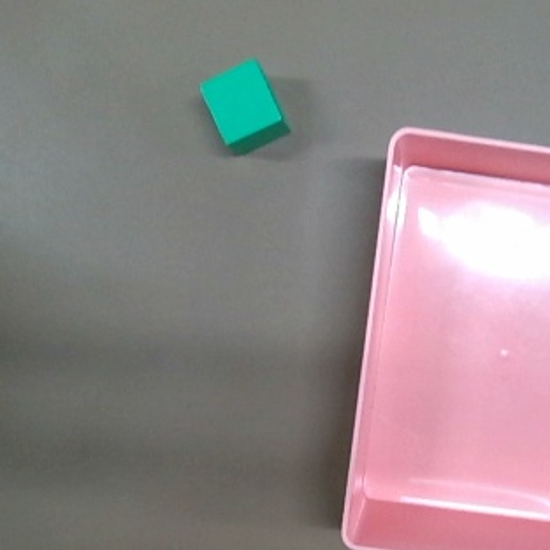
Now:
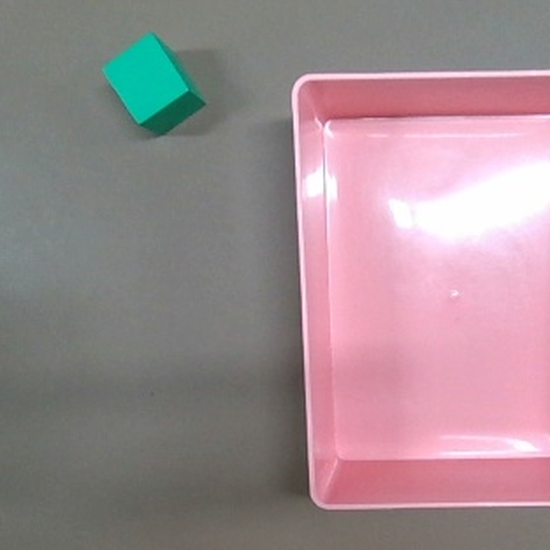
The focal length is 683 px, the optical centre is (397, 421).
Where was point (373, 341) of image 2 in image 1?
[417, 387]
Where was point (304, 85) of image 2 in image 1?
[403, 137]
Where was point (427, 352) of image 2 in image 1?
[469, 405]
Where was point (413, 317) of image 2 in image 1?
[461, 369]
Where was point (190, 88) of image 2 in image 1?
[282, 117]
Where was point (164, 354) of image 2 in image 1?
[208, 368]
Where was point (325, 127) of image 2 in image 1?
[405, 174]
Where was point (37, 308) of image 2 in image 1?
[88, 304]
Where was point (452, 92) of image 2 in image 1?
[539, 163]
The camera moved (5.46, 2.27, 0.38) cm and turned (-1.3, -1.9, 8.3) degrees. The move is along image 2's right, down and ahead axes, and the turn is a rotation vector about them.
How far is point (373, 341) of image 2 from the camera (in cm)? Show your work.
Same point in image 1: (417, 387)
Lens distortion: small
Without the rotation = (417, 387) rotated by (1.3, 1.9, -8.3) degrees = (433, 367)
Shift in x = 433 − 373 = 60 px
Pixels from centre = 433 − 397 = 36 px
Depth = (focal length × move right − pixels from centre × move ahead) ÷ shift = (683 × 5.46 − 36 × 0.38) ÷ 60 = (3729.18 − 13.68) ÷ 60 = 3715.5 ÷ 60 = 61.9 cm
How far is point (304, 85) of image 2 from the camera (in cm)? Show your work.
Same point in image 1: (403, 137)
Lens distortion: small
Without the rotation = (403, 137) rotated by (1.3, 1.9, -8.3) degrees = (383, 119)
Shift in x = 383 − 304 = 79 px
Pixels from centre = 383 − 397 = -14 px
Depth = (focal length × move right − pixels from centre × move ahead) ÷ shift = (683 × 5.46 − (-14) × 0.38) ÷ 79 = (3729.18 − (-5.32)) ÷ 79 = 3734.5 ÷ 79 = 47.3 cm
